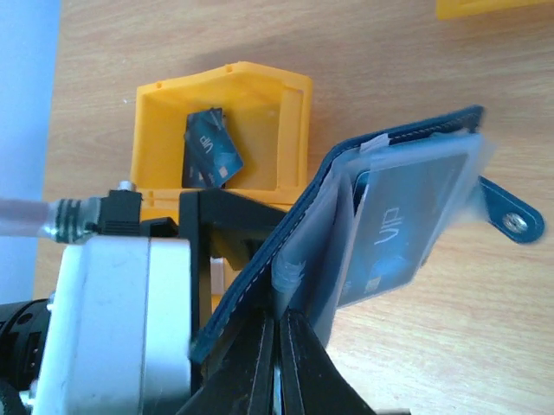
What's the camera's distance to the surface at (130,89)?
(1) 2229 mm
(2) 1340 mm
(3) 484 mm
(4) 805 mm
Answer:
(3) 484 mm
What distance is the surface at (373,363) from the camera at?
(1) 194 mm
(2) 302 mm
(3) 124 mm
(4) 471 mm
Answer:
(2) 302 mm
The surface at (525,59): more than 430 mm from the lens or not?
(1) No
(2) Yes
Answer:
(1) No
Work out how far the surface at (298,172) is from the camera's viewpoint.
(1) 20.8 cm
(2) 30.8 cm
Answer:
(2) 30.8 cm
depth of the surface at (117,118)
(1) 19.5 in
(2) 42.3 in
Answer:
(1) 19.5 in
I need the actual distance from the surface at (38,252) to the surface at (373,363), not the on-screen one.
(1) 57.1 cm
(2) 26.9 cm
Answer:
(1) 57.1 cm
